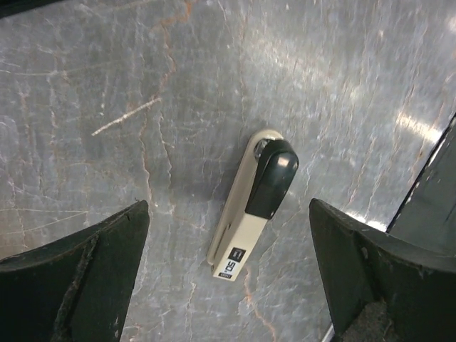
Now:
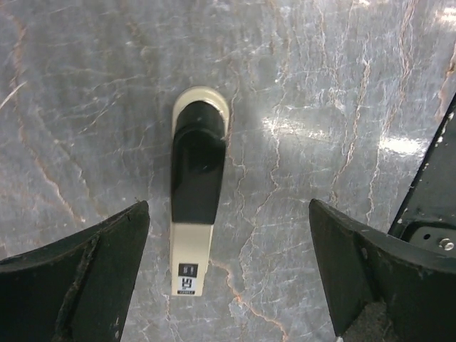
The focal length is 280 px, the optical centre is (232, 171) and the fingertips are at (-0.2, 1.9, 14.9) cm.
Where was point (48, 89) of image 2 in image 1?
[173, 106]
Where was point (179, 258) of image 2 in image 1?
[235, 242]
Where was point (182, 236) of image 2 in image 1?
[245, 225]
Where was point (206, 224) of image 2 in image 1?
[264, 218]
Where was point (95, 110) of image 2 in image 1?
[198, 128]
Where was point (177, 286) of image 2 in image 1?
[221, 268]
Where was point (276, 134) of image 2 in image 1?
[309, 171]
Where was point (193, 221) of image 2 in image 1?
[257, 214]
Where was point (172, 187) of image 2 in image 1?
[256, 183]
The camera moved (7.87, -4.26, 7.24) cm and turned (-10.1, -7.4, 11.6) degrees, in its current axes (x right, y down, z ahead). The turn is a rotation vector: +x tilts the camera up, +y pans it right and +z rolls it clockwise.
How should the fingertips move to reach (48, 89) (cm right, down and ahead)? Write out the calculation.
Match in image 1: (173, 106)
Lens distortion: small
Corrected for the turn = (173, 106) rotated by (10.1, 7.4, -11.6) degrees = (190, 64)
Disparity in x = 190 − 48 = 142 px
Pixels from centre = 190 − 232 = -42 px
Depth = (focal length × move right − pixels from centre × move ahead) / disparity = (280 × 7.87 − (-42) × 7.24) / 142 = (2203.6 − (-304.08)) / 142 = 2507.68 / 142 = 17.7 cm
Right of the camera = (x − centre x) × depth / focal length = (48 − 232) × 17.7 / 280 = -11.6 cm
Down from the camera = (y − centre y) × depth / focal length = (89 − 171) × 17.7 / 280 = -5.2 cm
From the fingertips = (right, down, depth) − fingertips = (-11.6, -5.2, 17.7) − (-0.2, 1.9, 14.9) = (-11.4, -7.1, 2.8) cm
If I closed now, would that point be between the fingertips? no
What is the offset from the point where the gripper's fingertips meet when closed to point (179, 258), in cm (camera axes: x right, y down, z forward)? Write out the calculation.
Match in image 1: (235, 242)
Lens distortion: small
Corrected for the turn = (235, 242) rotated by (10.1, 7.4, -11.6) degrees = (280, 186)
Disparity in x = 280 − 179 = 101 px
Pixels from centre = 280 − 232 = 48 px
Depth = (focal length × move right − pixels from centre × move ahead) / disparity = (280 × 7.87 − 48 × 7.24) / 101 = (2203.6 − 347.52) / 101 = 1856.08 / 101 = 18.4 cm
Right of the camera = (x − centre x) × depth / focal length = (179 − 232) × 18.4 / 280 = -3.5 cm
Down from the camera = (y − centre y) × depth / focal length = (258 − 171) × 18.4 / 280 = 5.7 cm
From the fingertips = (right, down, depth) − fingertips = (-3.5, 5.7, 18.4) − (-0.2, 1.9, 14.9) = (-3.3, 3.8, 3.5) cm
If I closed now, would that point be between the fingertips? no
